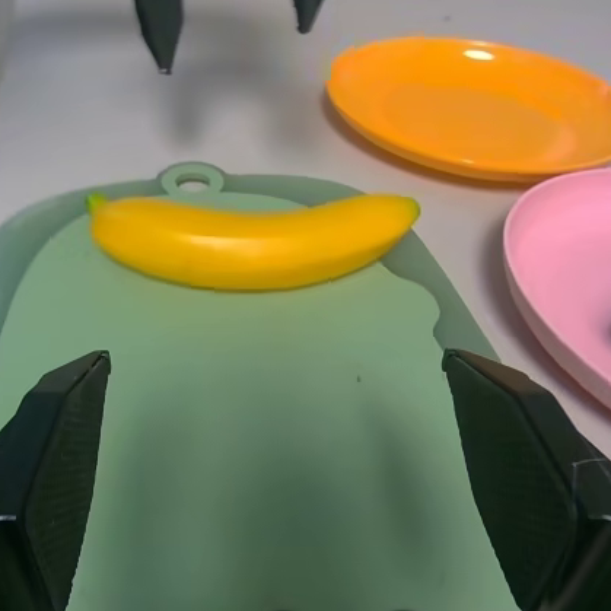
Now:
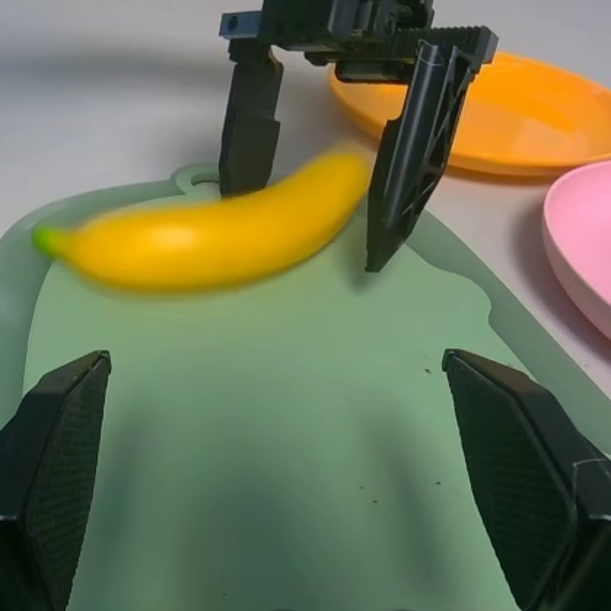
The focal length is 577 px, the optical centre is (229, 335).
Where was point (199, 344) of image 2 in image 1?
[152, 342]
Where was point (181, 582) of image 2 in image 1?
[97, 554]
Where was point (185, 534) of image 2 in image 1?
[109, 513]
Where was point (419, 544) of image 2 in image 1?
[316, 536]
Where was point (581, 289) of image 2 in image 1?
[522, 304]
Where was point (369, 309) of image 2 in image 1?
[319, 314]
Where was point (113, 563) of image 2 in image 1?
hidden
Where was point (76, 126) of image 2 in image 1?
[78, 123]
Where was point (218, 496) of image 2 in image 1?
[143, 482]
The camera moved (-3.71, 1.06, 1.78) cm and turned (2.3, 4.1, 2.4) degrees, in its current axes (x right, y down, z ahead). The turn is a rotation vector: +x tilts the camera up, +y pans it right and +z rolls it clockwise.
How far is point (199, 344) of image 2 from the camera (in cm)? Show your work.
Match in image 1: (152, 342)
Lens distortion: small
Without the rotation = (152, 342) rotated by (-2.3, -4.1, -2.4) degrees = (110, 370)
Shift in x = 110 - 199 = -89 px
Pixels from centre = 110 - 229 = -119 px
Depth = (focal length * move right - pixels from centre * move ahead) / shift = (577 * (-3.71) - (-119) * 1.78) / (-89) = (-2140.67 - (-211.82)) / (-89) = -1928.85 / (-89) = 21.7 cm
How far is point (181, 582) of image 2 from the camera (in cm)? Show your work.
Match in image 1: (97, 554)
Lens distortion: small
Without the rotation = (97, 554) rotated by (-2.3, -4.1, -2.4) degrees = (60, 592)
Shift in x = 60 - 181 = -121 px
Pixels from centre = 60 - 229 = -169 px
Depth = (focal length * move right - pixels from centre * move ahead) / shift = (577 * (-3.71) - (-169) * 1.78) / (-121) = (-2140.67 - (-300.82)) / (-121) = -1839.85 / (-121) = 15.2 cm
